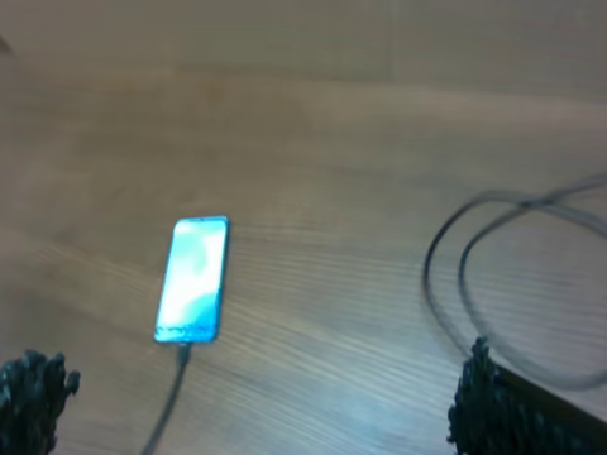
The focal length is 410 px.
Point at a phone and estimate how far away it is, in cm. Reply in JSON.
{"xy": [186, 324], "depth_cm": 47.3}
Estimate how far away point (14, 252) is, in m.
0.603
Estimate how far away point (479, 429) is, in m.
0.086
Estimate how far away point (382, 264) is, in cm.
46.0
